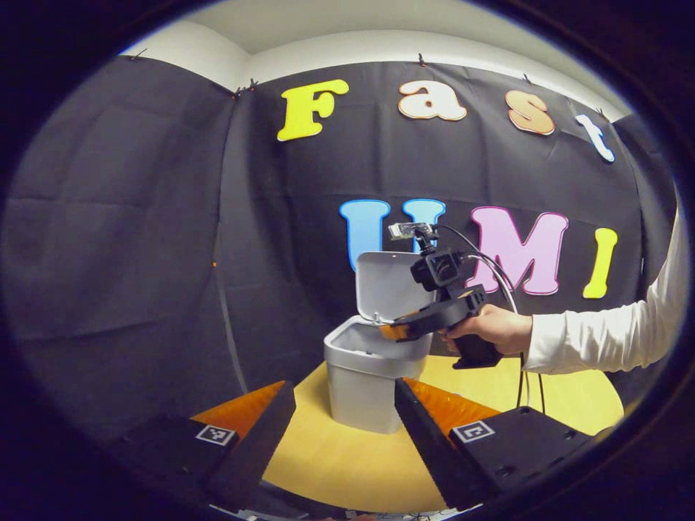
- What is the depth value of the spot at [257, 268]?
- It's about 83.8 centimetres away.
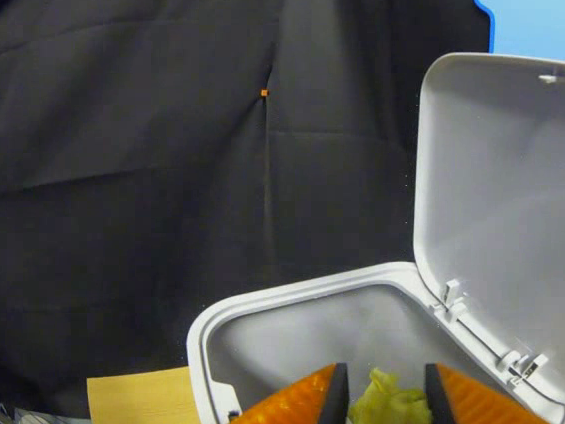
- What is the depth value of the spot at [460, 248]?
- It's about 23.1 centimetres away.
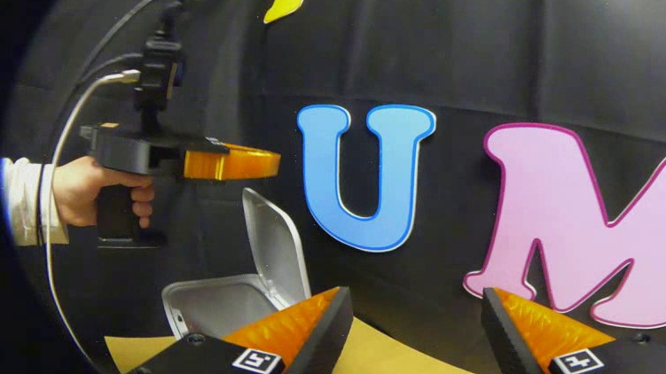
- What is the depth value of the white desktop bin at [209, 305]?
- It's about 45.6 centimetres away.
